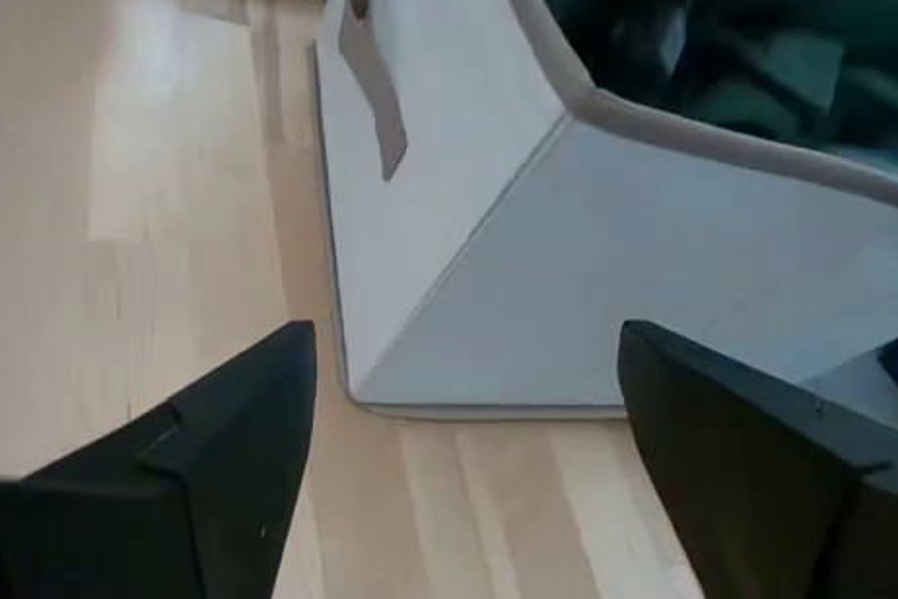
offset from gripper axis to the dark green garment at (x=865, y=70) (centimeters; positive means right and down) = (20.8, -3.0)
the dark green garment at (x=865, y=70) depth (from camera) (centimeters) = 29.6
